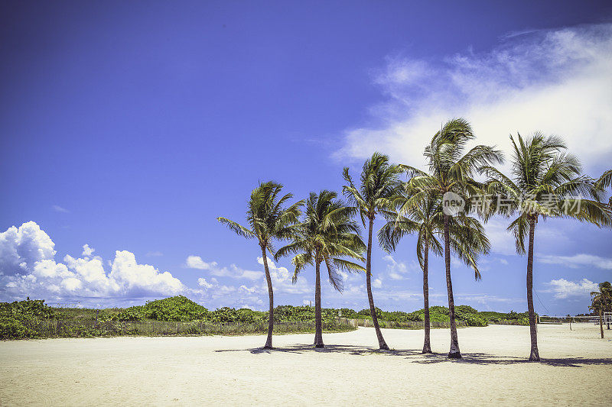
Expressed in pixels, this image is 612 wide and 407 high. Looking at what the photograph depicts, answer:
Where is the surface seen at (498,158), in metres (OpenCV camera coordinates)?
(8.98, -2.11, 19.70)

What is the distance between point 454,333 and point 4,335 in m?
28.5

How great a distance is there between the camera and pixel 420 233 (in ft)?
78.9

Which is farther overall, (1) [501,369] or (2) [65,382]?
(1) [501,369]

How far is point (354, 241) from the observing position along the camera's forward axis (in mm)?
28984

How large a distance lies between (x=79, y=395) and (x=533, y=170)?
1940cm

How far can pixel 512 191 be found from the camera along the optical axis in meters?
18.3

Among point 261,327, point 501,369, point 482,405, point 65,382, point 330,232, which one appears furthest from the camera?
point 261,327

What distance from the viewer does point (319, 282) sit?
28016 mm

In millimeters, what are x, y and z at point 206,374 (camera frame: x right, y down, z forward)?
(-3462, 5942, 14633)

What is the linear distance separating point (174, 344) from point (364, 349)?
502 inches

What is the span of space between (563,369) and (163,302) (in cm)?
4001

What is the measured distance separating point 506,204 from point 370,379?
1099 cm

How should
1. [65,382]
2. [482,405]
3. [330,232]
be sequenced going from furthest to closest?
1. [330,232]
2. [65,382]
3. [482,405]

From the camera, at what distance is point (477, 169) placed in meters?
19.9

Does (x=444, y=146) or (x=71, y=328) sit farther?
(x=71, y=328)

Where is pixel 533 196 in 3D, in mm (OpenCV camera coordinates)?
(10019, -303, 18578)

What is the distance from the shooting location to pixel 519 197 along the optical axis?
18.8 m

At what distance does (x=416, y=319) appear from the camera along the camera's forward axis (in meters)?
69.1

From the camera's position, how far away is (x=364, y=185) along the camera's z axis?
25625mm

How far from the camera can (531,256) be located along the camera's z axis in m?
19.0

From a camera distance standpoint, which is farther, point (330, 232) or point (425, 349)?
point (330, 232)

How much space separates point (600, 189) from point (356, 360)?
13.0m
